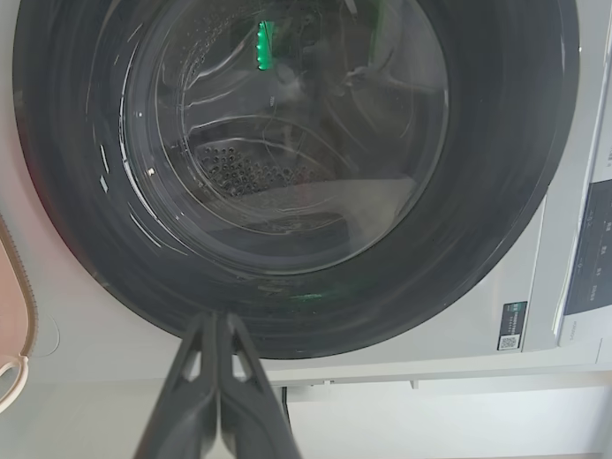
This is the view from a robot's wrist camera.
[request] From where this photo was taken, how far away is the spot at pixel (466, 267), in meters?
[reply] around 0.362m
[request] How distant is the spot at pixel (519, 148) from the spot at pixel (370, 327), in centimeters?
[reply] around 17.5cm
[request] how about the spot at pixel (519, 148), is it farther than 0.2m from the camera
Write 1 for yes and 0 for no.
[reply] 1
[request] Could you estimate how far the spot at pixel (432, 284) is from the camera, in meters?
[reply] around 0.376m
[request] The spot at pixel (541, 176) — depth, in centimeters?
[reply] around 32.5cm
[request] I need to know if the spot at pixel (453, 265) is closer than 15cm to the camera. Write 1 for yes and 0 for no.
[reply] 0
